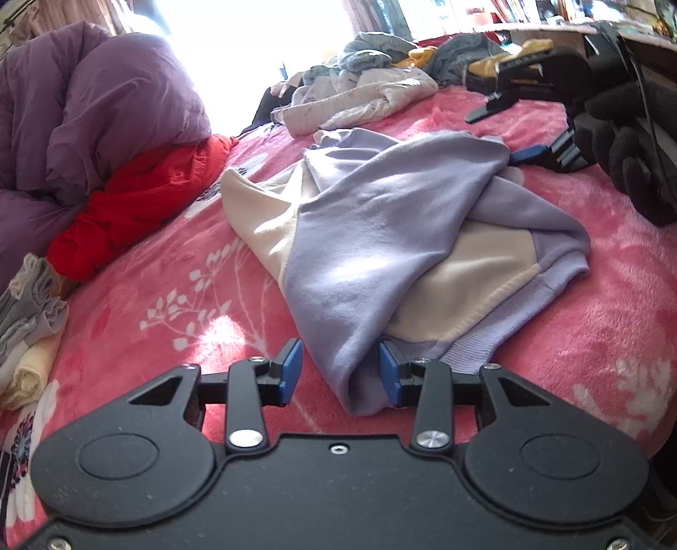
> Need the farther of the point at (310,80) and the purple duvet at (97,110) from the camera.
The point at (310,80).
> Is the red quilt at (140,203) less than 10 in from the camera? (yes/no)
No.
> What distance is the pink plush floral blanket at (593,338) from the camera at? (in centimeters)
12.5 cm.
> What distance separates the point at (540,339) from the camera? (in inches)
5.5 in.
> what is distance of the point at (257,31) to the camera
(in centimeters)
258.9 cm.
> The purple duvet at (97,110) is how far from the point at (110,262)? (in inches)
11.8 in.
